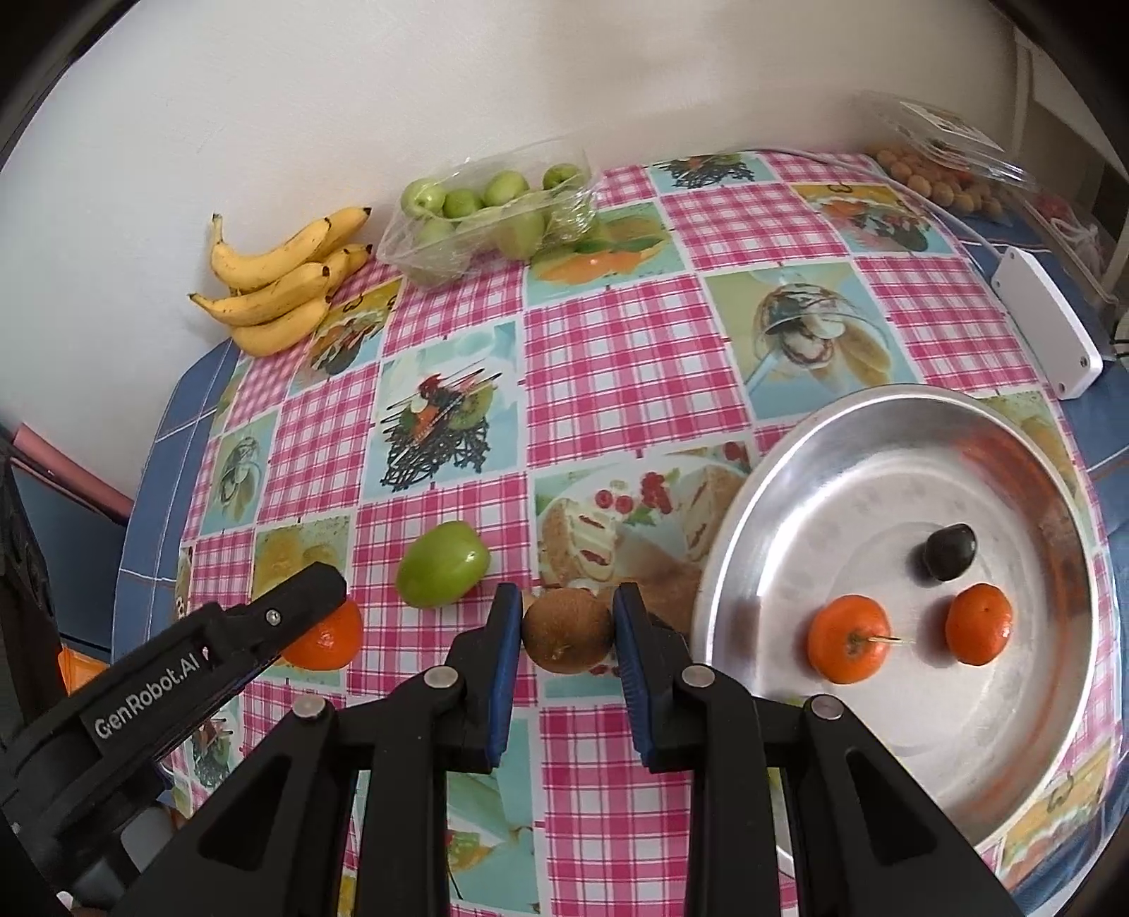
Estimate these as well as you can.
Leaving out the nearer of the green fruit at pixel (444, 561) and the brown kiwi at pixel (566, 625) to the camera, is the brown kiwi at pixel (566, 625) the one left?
No.
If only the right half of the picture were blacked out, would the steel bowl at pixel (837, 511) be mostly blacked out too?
Yes.
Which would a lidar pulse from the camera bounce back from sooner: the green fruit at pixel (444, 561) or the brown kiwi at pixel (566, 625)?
The brown kiwi.
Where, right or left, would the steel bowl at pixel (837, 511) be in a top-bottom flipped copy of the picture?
Right.
